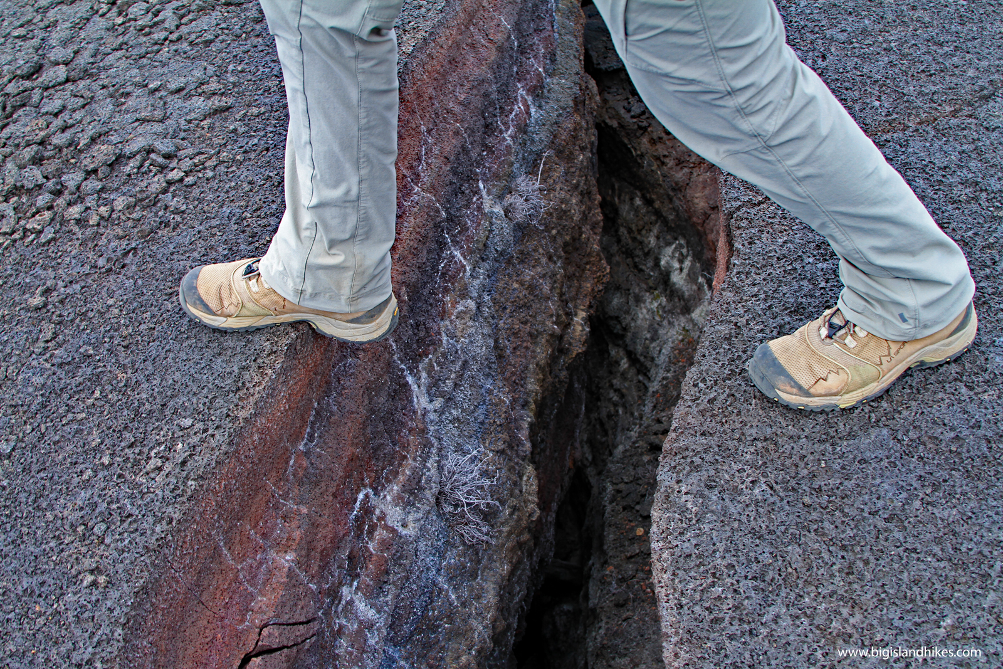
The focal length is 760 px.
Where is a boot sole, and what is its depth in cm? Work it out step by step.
Pixel: (877, 387)
Endpoints: (775, 401), (969, 347)
Apparent size = √((969 − 775)² + (401 − 347)²) = 201 px
True size ≈ 26.0 cm
Distance = focal length × true size ÷ apparent size = 760 × 26.0 ÷ 201 = 98.3 cm
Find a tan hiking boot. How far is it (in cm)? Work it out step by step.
Pixel: (847, 360)
Endpoints: (751, 376), (974, 338)
Apparent size = √((974 − 751)² + (376 − 338)²) = 226 px
True size ≈ 29.0 cm
Distance = focal length × true size ÷ apparent size = 760 × 29.0 ÷ 226 = 97.5 cm
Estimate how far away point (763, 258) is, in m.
1.15
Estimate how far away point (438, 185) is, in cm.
129.3
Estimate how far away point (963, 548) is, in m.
0.89
